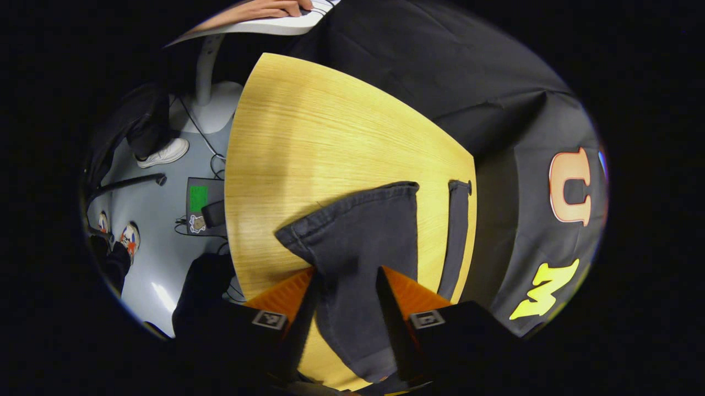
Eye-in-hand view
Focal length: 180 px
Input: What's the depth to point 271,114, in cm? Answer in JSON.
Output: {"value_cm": 12.3}
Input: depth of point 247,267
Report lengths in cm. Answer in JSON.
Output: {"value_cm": 10.9}
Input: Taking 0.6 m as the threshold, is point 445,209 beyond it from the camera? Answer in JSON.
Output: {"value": false}
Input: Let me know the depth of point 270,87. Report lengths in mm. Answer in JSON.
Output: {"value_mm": 119}
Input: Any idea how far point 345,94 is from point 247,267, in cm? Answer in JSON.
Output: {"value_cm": 22.2}
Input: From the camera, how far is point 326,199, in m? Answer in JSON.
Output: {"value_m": 0.157}
